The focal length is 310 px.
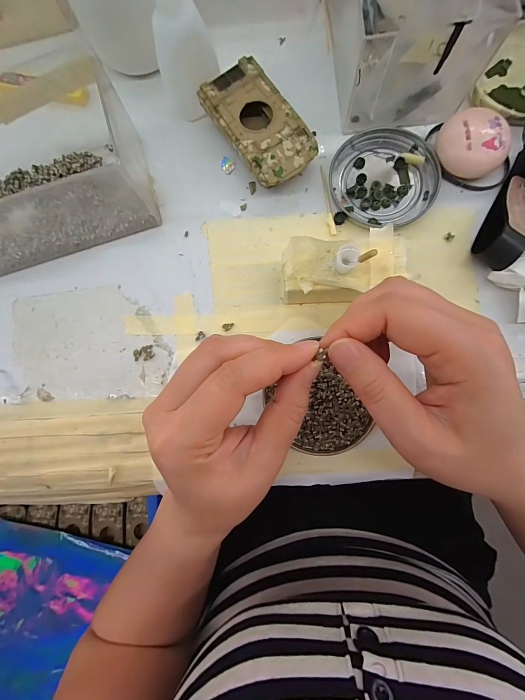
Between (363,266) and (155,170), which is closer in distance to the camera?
(363,266)

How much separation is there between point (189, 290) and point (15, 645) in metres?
0.650

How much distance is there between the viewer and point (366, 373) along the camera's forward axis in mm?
143

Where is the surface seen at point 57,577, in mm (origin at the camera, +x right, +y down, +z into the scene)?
(-324, 360, 495)

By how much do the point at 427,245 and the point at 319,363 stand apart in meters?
0.154

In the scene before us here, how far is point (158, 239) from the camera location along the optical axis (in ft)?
0.830

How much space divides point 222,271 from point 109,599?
0.937 ft

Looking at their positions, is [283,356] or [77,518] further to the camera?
[77,518]

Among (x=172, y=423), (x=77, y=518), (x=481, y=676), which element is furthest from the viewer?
(x=77, y=518)

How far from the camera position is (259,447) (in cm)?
15.4

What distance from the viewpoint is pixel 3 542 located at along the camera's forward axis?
0.497m

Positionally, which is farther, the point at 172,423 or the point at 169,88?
the point at 169,88

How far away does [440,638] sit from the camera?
0.183m

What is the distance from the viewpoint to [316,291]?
207 millimetres

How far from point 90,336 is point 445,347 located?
0.241 m

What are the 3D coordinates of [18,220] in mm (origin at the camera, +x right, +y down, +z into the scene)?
(-200, -106, 257)

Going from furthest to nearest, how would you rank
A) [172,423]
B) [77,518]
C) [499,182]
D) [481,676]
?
1. [77,518]
2. [499,182]
3. [481,676]
4. [172,423]

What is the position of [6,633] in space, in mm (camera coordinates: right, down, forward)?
(-402, 444, 492)

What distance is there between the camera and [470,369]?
0.415ft

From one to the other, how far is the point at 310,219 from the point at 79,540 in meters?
0.558

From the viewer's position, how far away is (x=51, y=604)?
19.33 inches

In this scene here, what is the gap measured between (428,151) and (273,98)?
123 mm

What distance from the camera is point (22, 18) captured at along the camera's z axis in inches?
10.65
